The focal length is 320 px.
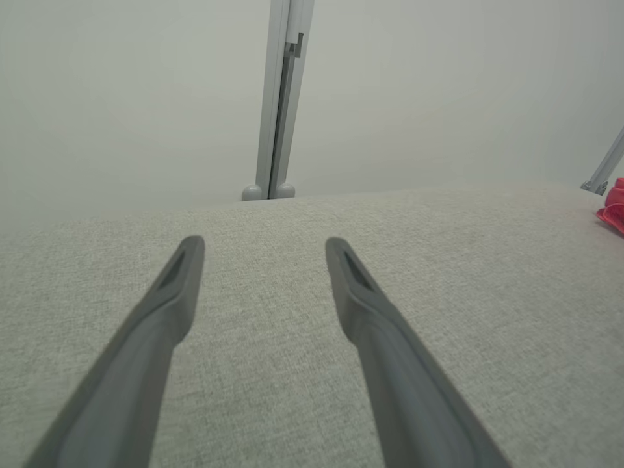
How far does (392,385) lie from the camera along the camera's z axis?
0.210 feet

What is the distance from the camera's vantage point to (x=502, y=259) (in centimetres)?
26.8

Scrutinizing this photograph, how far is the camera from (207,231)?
9.70 inches

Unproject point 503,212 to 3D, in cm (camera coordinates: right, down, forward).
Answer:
(20.1, -2.3, 35.9)

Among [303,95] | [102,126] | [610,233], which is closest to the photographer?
[610,233]

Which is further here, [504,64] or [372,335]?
[504,64]

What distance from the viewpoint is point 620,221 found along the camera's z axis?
0.362 metres

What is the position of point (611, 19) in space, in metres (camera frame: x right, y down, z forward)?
(0.677, -0.484, 0.738)

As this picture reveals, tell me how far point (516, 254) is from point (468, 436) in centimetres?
26.5

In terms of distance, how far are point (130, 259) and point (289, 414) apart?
0.476ft

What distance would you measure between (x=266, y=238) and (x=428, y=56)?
1.823 ft

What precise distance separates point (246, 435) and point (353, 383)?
0.175 ft

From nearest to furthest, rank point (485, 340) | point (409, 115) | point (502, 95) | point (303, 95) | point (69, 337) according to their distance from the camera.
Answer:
point (69, 337) < point (485, 340) < point (303, 95) < point (409, 115) < point (502, 95)

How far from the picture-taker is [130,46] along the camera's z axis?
0.403 meters

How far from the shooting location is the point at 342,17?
19.93 inches

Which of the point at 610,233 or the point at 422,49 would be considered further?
the point at 422,49

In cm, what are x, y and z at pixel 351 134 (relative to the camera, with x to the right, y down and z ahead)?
(7.7, -19.8, 63.8)

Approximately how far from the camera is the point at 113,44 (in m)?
0.393

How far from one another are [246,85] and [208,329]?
44.8 centimetres

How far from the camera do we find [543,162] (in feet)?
3.051

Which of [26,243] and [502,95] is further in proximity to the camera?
[502,95]

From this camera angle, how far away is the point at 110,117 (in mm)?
439

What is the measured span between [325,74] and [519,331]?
0.492m
